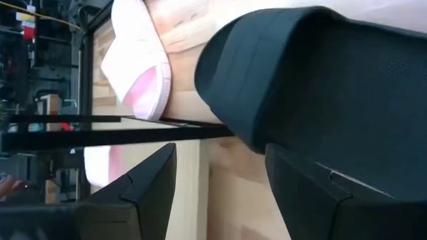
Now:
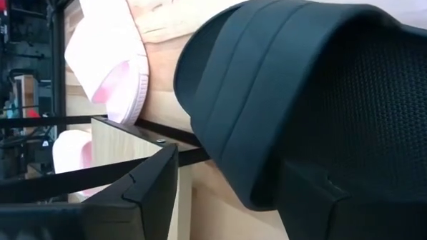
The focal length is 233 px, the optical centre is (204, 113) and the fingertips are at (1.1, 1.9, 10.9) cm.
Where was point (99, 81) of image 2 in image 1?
[129, 86]
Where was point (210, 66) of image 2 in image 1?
[221, 62]
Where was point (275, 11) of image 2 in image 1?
[264, 17]
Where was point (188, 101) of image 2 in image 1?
[206, 92]
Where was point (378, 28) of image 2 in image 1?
[334, 22]
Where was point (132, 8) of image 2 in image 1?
[157, 26]
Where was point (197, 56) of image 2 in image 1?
[211, 57]
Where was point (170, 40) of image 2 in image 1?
[190, 49]
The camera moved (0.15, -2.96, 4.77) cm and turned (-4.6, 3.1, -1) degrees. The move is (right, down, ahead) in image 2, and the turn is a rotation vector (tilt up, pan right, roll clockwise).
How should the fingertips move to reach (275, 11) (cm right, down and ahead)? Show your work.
Same point in image 1: (264, 17)
Lens distortion: small
With the camera's turn undone = (264, 17) rotated by (4.6, -3.1, 1) degrees = (255, -3)
Parallax in x = 255 - 275 = -20 px
Pixels from centre = 255 - 204 = 51 px
Depth = (focal length * move right - pixels from centre * move ahead) / parallax = (233 * 0.15 - 51 * 4.77) / (-20) = (34.95 - 243.27) / (-20) = -208.32 / (-20) = 10.4 cm
Right of the camera = (x - centre x) * depth / focal length = (275 - 204) * 10.4 / 233 = 3.2 cm
Down from the camera = (y - centre y) * depth / focal length = (11 - 113) * 10.4 / 233 = -4.6 cm
Offset = (right, down, depth) - fingertips = (3.2, -4.6, 10.4) - (1.1, 1.9, 10.9) = (2.1, -6.5, -0.5) cm
If I closed now, would that point be between the fingertips? no
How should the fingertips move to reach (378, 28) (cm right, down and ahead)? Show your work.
Same point in image 1: (334, 22)
Lens distortion: small
With the camera's turn undone = (334, 22) rotated by (4.6, -3.1, 1) degrees = (324, 5)
Parallax in x = 324 - 378 = -54 px
Pixels from centre = 324 - 204 = 120 px
Depth = (focal length * move right - pixels from centre * move ahead) / parallax = (233 * 0.15 - 120 * 4.77) / (-54) = (34.95 - 572.4) / (-54) = -537.45 / (-54) = 10.0 cm
Right of the camera = (x - centre x) * depth / focal length = (378 - 204) * 10.0 / 233 = 7.5 cm
Down from the camera = (y - centre y) * depth / focal length = (28 - 113) * 10.0 / 233 = -3.6 cm
Offset = (right, down, depth) - fingertips = (7.5, -3.6, 10.0) - (1.1, 1.9, 10.9) = (6.4, -5.5, -0.9) cm
If I closed now, would that point be between the fingertips? no
